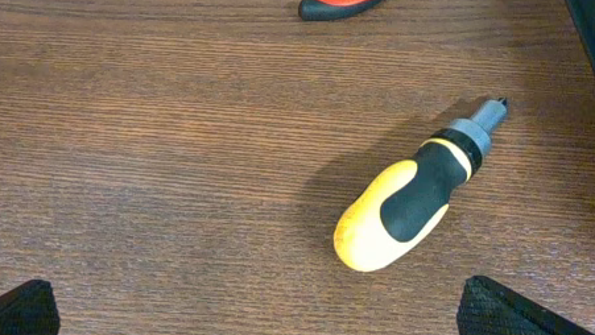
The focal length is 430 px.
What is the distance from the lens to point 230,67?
0.759ft

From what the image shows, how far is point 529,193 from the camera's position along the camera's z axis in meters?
0.207

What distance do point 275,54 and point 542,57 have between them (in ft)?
0.483

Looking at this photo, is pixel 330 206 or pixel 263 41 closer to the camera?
pixel 330 206

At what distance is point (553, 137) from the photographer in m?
0.221

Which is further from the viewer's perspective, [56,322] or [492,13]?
[492,13]

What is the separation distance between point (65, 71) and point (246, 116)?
4.20 inches

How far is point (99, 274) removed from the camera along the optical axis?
18.0 centimetres

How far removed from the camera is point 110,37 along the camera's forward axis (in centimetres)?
23.8

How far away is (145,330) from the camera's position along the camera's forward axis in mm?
172

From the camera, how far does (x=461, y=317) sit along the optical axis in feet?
0.332

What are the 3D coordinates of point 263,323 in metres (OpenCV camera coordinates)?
(-0.014, 0.064, 0.176)

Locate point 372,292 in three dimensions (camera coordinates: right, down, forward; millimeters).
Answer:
(31, 52, 184)

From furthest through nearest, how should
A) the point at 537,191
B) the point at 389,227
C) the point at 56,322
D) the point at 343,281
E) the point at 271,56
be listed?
the point at 271,56 → the point at 537,191 → the point at 343,281 → the point at 389,227 → the point at 56,322

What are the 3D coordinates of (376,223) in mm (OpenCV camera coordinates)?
(29, 21, 164)

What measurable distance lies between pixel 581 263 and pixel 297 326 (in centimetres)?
12.5

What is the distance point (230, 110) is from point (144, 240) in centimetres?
7.8

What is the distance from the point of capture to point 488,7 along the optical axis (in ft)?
0.848

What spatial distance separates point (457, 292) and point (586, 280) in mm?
55

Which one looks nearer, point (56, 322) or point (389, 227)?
point (56, 322)

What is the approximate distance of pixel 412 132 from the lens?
218 millimetres

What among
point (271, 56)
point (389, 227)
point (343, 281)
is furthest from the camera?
point (271, 56)

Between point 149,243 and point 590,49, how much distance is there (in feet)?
0.824
